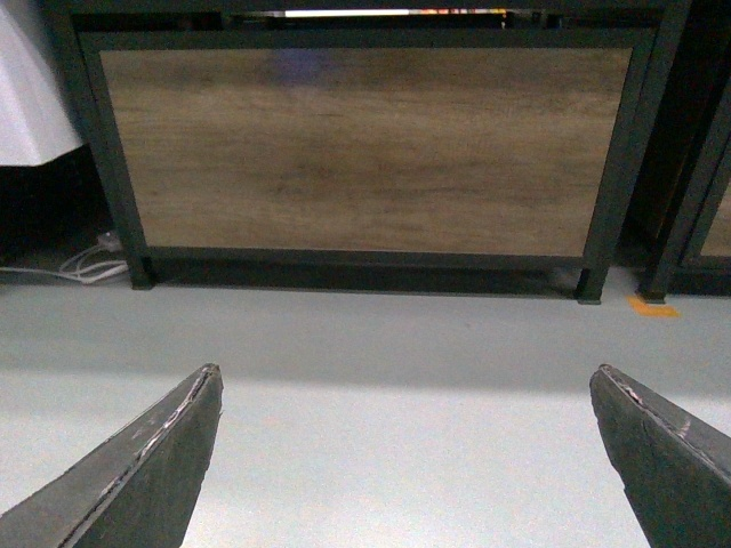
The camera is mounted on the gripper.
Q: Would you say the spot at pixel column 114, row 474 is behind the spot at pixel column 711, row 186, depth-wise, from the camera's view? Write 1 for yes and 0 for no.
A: 0
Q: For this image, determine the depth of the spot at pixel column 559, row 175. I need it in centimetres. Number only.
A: 89.9
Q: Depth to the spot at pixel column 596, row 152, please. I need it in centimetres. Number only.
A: 86.9
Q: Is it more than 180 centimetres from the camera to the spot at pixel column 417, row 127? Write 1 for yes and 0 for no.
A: 0
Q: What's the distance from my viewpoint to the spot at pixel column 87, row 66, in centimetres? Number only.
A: 85.0
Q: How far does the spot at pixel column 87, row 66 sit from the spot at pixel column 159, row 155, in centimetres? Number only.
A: 19.6
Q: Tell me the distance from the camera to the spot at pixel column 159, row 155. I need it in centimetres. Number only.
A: 93.2
